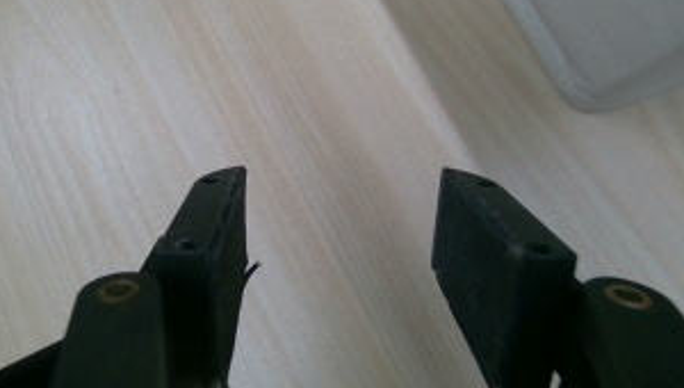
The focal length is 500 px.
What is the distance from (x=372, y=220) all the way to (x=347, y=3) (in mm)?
80

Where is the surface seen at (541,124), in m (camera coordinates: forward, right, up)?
(0.176, 0.068, 0.024)

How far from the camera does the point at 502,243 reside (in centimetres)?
7.9

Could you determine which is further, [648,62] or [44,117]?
[44,117]

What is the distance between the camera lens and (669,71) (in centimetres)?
14.7

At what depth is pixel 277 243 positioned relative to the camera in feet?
0.565

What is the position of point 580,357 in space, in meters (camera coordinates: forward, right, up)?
(0.071, 0.032, -0.022)

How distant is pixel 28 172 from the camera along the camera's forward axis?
6.83 inches

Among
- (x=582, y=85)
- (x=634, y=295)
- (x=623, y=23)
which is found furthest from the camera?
(x=582, y=85)

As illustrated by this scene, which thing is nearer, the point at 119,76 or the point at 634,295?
the point at 634,295

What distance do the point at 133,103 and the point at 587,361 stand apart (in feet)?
0.533

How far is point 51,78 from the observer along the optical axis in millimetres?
177

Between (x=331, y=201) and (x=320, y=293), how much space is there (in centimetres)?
3.1

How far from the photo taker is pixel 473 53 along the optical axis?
17.8cm

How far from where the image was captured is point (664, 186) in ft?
0.574

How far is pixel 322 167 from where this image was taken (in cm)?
17.5

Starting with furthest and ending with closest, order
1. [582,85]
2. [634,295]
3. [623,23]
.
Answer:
[582,85] → [623,23] → [634,295]

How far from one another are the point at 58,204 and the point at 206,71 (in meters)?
0.073

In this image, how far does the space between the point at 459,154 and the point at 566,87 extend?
41mm

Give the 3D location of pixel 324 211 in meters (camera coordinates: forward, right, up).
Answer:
(0.173, -0.006, -0.006)

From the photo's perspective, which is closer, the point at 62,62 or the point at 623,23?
the point at 623,23

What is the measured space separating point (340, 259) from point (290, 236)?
0.062 ft

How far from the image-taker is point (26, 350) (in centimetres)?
16.8
